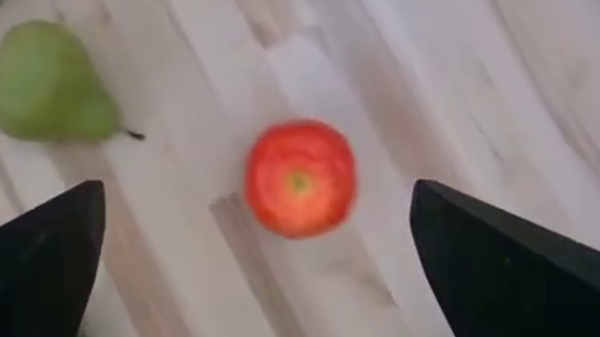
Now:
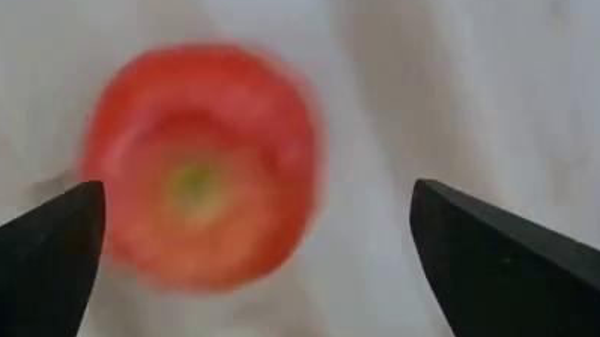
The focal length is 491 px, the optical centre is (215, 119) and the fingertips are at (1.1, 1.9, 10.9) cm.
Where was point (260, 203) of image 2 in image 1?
[330, 187]
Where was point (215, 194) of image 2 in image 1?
[308, 185]
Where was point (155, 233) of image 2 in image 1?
[282, 206]
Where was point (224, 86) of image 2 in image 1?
[309, 138]
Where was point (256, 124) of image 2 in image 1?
[322, 152]
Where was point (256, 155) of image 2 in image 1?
[323, 165]
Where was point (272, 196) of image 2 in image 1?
[335, 183]
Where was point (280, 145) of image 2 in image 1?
[337, 161]
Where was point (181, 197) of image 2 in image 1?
[293, 188]
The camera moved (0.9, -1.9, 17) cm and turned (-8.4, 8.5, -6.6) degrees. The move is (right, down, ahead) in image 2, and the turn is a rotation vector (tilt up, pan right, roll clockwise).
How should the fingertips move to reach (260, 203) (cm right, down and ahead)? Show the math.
In image 1: (330, 187)
Lens distortion: small
Without the rotation = (330, 187) rotated by (8.4, -8.5, 6.6) degrees = (250, 122)
Disparity in y = 122 − 203 = -81 px
Pixels from centre = 122 − 119 = 3 px
Depth = (focal length × move down − pixels from centre × move ahead) ÷ disparity = (491 × (-1.9) − 3 × 17) ÷ (-81) = (-932.9 − 51) ÷ (-81) = -983.9 ÷ (-81) = 12.1 cm
Right of the camera = (x − centre x) × depth ÷ focal length = (260 − 215) × 12.1 ÷ 491 = 1.1 cm
Down from the camera = (y − centre y) × depth ÷ focal length = (203 − 119) × 12.1 ÷ 491 = 2.1 cm
From the fingertips = (right, down, depth) − fingertips = (1.1, 2.1, 12.1) − (1.1, 1.9, 10.9) = (0.0, 0.2, 1.2) cm
Between the fingers? maybe
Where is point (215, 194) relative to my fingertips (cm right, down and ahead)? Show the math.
In image 1: (308, 185)
Lens distortion: small
Without the rotation = (308, 185) rotated by (8.4, -8.5, 6.6) degrees = (230, 118)
Disparity in y = 118 − 194 = -76 px
Pixels from centre = 118 − 119 = -1 px
Depth = (focal length × move down − pixels from centre × move ahead) ÷ disparity = (491 × (-1.9) − (-1) × 17) ÷ (-76) = (-932.9 − (-17)) ÷ (-76) = -915.9 ÷ (-76) = 12.1 cm
Right of the camera = (x − centre x) × depth ÷ focal length = (215 − 215) × 12.1 ÷ 491 = 0.0 cm
Down from the camera = (y − centre y) × depth ÷ focal length = (194 − 119) × 12.1 ÷ 491 = 1.8 cm
From the fingertips = (right, down, depth) − fingertips = (0.0, 1.8, 12.1) − (1.1, 1.9, 10.9) = (-1.1, -0.1, 1.2) cm
Between the fingers? maybe
